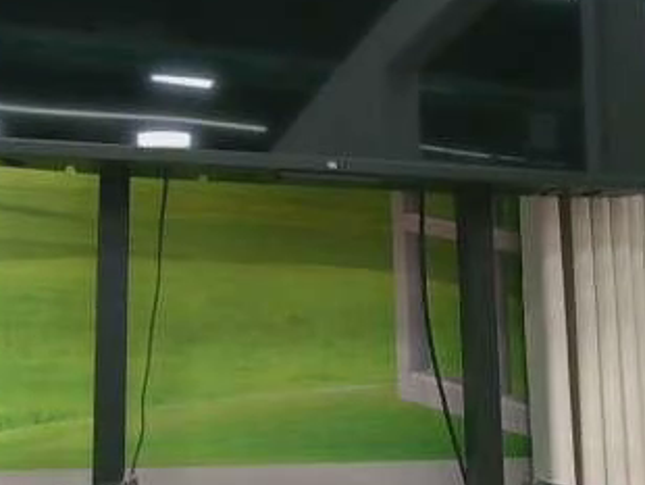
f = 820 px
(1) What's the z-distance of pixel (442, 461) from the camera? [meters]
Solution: The depth is 1.208 m.
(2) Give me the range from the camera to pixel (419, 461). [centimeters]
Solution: It's roughly 120.0 cm from the lens.
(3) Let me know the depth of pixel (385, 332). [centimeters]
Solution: Maybe 123.1 cm.
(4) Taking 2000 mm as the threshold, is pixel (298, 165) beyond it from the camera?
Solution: No
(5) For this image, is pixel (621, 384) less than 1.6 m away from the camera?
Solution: Yes
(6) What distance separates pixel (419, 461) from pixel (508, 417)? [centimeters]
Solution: About 15.9 cm, straight-line.
